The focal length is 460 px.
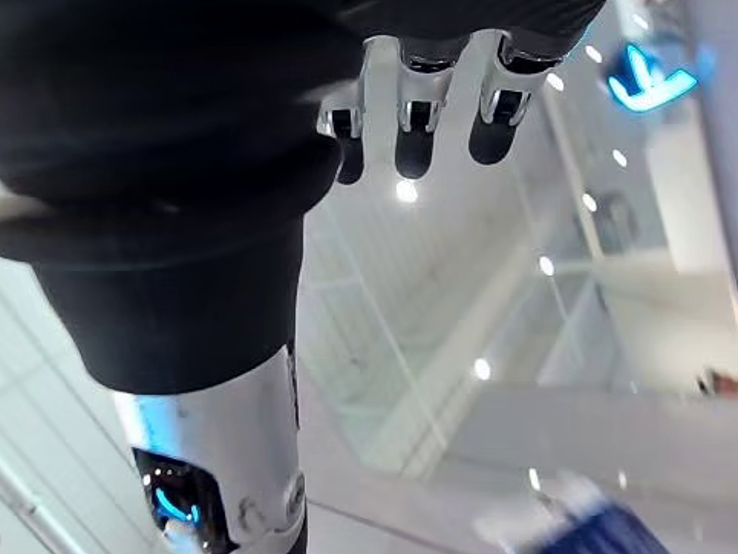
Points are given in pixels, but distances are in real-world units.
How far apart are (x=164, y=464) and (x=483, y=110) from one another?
5.55 inches

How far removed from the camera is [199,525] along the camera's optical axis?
0.261 ft

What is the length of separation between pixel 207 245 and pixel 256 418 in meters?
0.036

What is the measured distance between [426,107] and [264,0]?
121 millimetres

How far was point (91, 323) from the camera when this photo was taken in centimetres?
6.3

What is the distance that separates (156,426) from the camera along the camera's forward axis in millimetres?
71

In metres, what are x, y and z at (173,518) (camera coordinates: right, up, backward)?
(-0.033, -0.041, -0.079)

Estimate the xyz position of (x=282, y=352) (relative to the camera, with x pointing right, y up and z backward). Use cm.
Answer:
(-1.5, -1.3, -8.0)

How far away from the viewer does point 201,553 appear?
0.081 meters

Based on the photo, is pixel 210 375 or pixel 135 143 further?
pixel 210 375

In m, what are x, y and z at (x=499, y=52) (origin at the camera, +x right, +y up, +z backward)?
(0.034, 0.059, -0.122)

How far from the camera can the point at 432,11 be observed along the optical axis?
0.073m

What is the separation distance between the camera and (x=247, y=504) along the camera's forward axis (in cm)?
8.3

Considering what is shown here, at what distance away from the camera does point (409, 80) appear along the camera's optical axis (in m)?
0.147

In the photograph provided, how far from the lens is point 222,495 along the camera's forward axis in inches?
3.16

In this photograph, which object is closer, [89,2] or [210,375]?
[89,2]

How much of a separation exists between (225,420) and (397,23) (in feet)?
0.231

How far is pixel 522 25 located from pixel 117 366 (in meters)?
0.083

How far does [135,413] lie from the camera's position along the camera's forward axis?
70 mm
